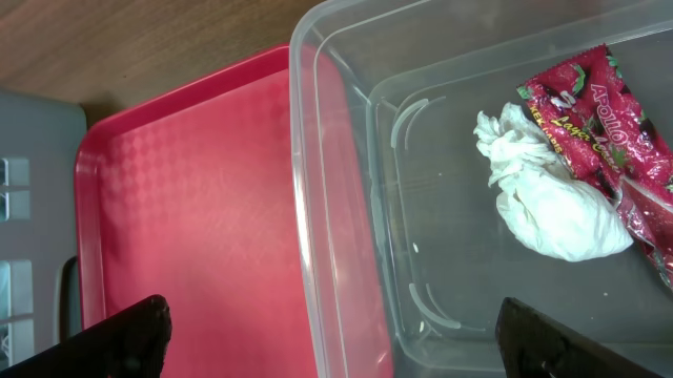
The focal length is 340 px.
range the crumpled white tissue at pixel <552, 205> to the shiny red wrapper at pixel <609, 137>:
2.1 inches
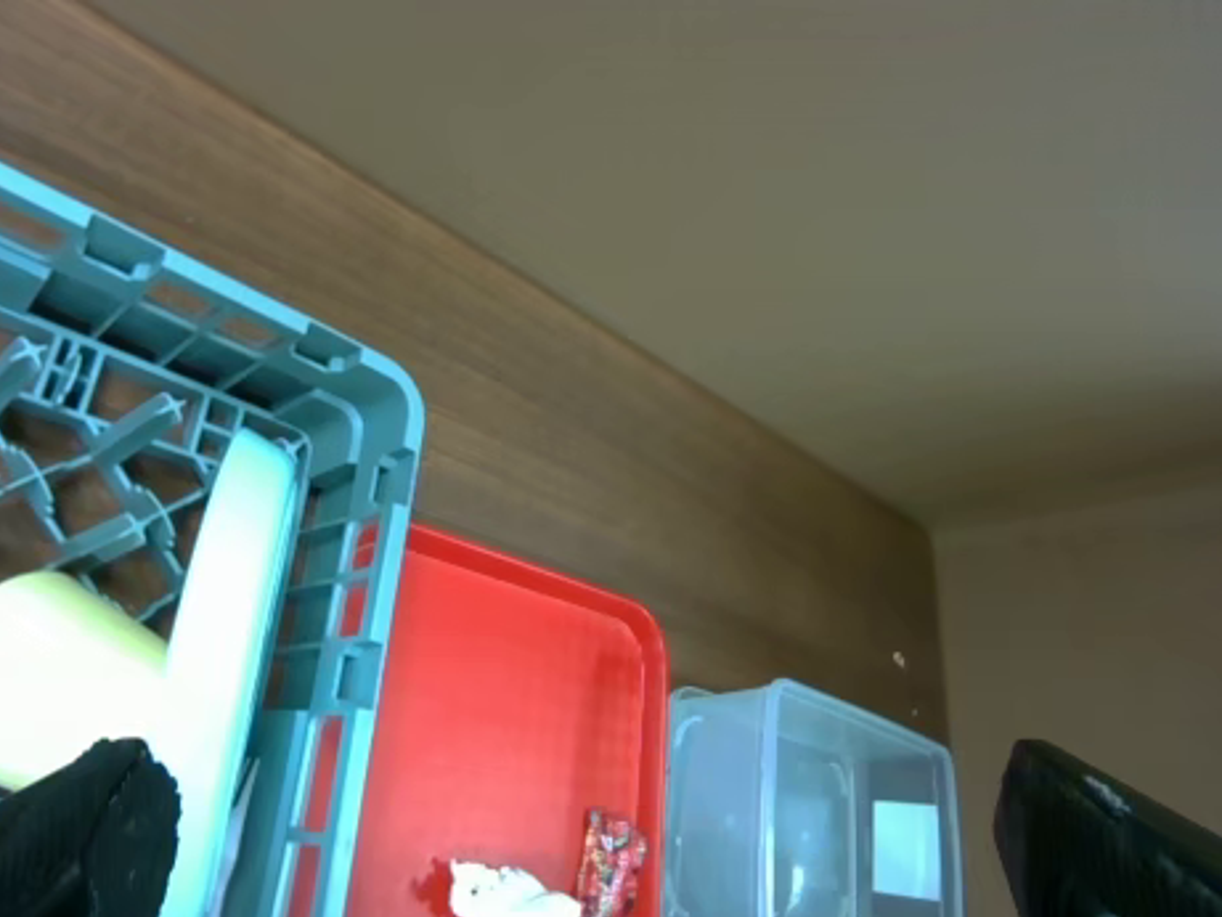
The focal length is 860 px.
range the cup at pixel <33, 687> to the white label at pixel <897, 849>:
28.3 inches
